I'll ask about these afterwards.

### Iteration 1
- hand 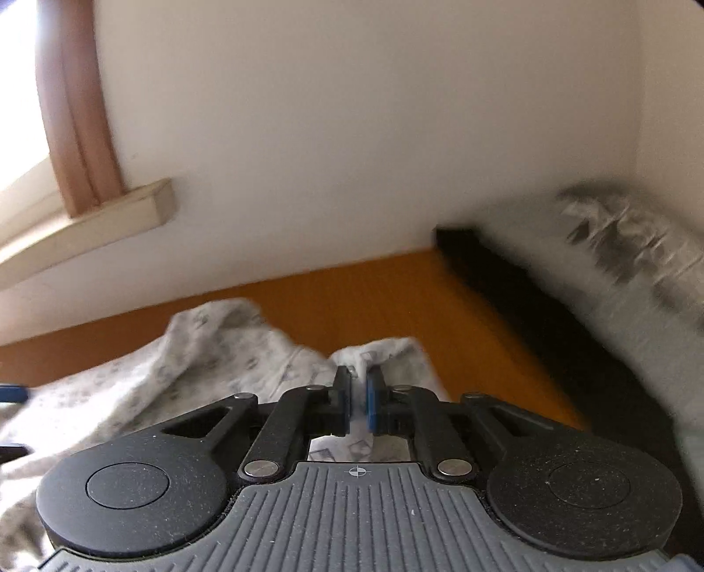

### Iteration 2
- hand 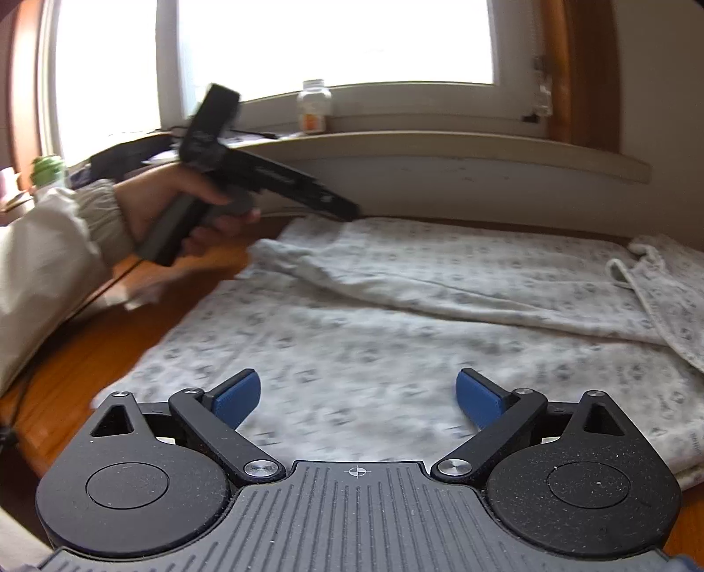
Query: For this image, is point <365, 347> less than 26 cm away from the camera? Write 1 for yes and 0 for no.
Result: 1
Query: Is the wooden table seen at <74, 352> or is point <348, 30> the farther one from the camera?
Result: Point <348, 30>
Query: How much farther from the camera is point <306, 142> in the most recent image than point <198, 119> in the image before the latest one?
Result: 19.1 cm
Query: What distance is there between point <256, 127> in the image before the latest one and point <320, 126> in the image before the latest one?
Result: ~4.8 cm
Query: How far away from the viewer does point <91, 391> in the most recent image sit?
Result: ~17.2 cm
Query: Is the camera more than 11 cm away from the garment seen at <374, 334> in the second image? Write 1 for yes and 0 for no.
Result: 1
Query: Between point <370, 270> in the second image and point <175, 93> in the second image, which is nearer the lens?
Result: Point <370, 270> in the second image
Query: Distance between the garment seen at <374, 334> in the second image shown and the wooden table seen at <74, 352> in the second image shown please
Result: ~26.2 cm
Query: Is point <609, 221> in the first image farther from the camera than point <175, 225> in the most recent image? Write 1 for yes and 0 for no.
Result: 0
